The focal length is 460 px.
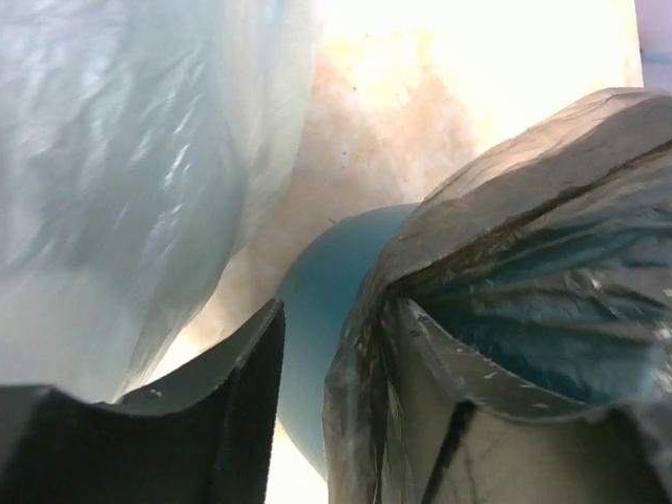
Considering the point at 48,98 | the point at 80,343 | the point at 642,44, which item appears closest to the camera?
the point at 48,98

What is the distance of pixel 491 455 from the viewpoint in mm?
61

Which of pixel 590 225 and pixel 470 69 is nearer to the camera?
pixel 590 225

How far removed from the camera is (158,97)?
0.342ft

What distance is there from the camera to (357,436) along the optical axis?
0.14 m

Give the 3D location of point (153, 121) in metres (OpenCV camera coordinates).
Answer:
(-0.042, -0.030, 0.105)

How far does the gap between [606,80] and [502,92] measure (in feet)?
0.65

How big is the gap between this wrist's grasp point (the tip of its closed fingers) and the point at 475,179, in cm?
6.3

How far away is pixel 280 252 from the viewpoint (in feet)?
1.15

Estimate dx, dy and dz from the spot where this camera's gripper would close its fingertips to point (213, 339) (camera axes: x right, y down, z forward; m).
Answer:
(-0.090, 0.044, 0.179)

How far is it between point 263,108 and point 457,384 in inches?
5.30

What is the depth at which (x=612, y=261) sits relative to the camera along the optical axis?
0.11m

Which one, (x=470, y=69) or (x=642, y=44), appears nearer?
(x=470, y=69)

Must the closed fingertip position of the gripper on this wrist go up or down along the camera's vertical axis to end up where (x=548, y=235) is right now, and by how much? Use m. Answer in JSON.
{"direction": "up", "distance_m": 0.024}

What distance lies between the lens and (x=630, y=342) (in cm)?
9.9

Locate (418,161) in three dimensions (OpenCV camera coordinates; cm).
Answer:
(7.5, -8.3, 41.4)

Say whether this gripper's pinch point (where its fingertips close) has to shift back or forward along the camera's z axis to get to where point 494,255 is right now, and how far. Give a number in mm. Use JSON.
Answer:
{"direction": "back", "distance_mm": 19}

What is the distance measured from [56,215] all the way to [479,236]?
0.345 feet

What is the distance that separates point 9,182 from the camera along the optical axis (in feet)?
0.27

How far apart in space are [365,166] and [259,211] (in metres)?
0.18

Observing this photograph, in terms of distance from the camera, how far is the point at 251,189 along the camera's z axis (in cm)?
20.2

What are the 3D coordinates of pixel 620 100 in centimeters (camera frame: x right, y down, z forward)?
(9.5, -5.1, 14.9)

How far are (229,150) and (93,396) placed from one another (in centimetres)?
7.8

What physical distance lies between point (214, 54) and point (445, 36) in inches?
14.36

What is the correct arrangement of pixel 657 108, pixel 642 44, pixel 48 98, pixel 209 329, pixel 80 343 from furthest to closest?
pixel 642 44, pixel 209 329, pixel 657 108, pixel 80 343, pixel 48 98

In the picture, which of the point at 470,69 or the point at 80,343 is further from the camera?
the point at 470,69

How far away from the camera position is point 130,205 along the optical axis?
10.7 cm
